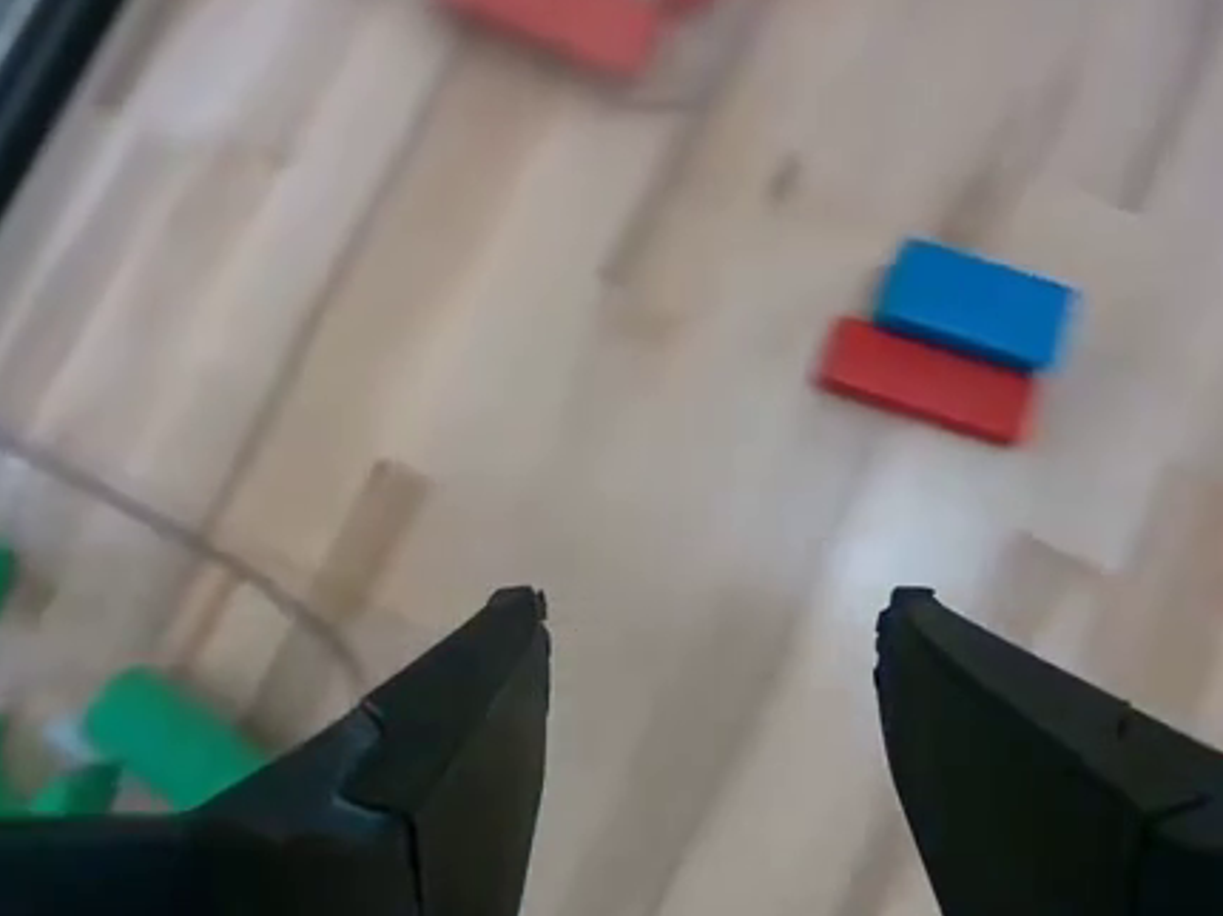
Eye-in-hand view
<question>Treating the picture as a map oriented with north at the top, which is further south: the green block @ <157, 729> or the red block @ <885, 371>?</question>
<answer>The green block</answer>
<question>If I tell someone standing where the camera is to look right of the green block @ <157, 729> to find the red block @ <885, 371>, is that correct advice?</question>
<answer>Yes</answer>
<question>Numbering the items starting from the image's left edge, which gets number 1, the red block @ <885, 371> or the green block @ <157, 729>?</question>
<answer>The green block</answer>
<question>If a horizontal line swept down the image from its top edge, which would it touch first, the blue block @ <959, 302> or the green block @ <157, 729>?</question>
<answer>The blue block</answer>
